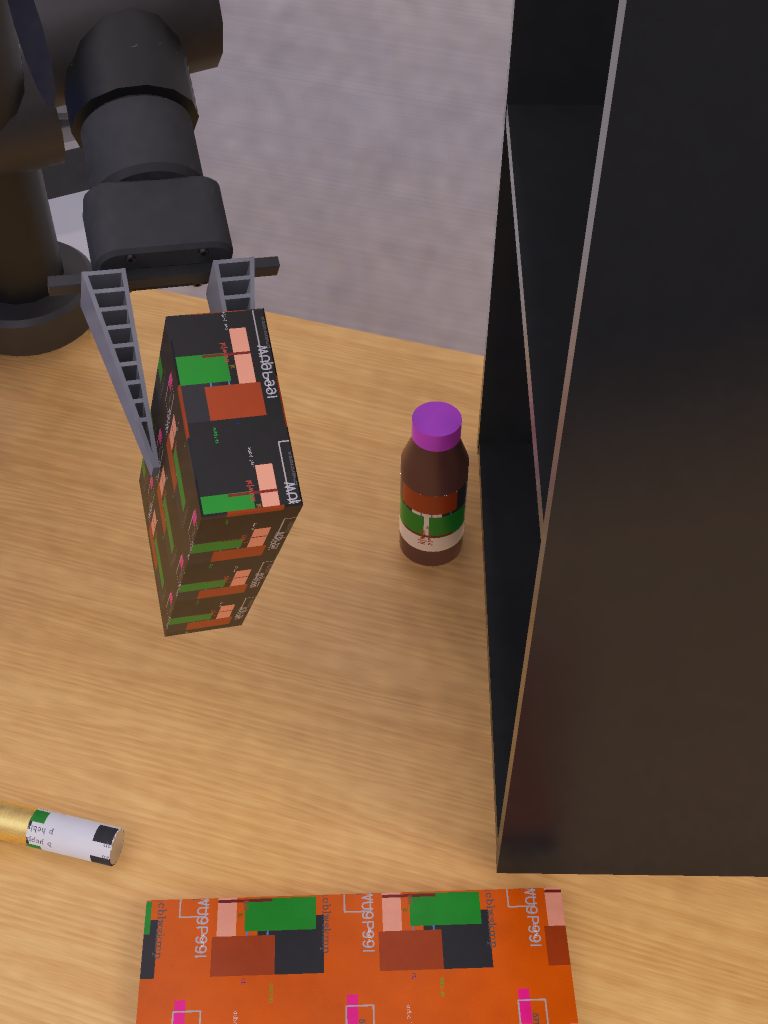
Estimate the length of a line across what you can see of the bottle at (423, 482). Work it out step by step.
Real size ≈ 4.1 cm
Endpoints: (400, 481), (466, 485)
Size in the image = √((466 - 400)² + (485 - 481)²) = 66 px
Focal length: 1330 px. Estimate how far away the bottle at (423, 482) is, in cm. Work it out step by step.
Distance from the camera = focal length × real size / size in the image = 1330 × 4.1 / 66 = 82.6 cm
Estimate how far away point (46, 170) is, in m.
2.489
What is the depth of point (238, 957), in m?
0.681
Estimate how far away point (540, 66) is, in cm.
71.1
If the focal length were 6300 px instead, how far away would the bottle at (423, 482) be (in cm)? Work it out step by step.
Distance from the camera = focal length × real size / size in the image = 6300 × 4.1 / 66 = 391.4 cm
